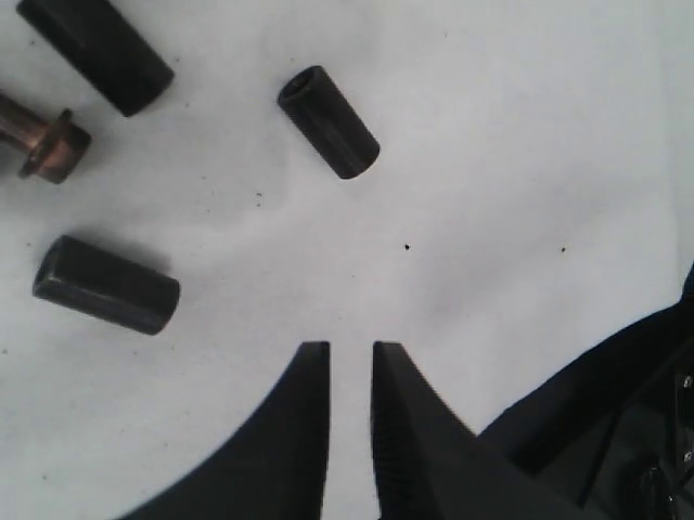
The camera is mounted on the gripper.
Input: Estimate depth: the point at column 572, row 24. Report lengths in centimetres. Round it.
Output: Around 22 centimetres
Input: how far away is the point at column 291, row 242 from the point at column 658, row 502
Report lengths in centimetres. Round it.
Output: Around 30 centimetres
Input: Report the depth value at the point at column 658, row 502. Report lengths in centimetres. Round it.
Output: Around 33 centimetres
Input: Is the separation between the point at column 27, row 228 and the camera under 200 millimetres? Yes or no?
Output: Yes
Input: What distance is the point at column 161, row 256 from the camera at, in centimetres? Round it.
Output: Around 16 centimetres
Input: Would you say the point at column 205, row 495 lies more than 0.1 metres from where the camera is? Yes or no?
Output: No
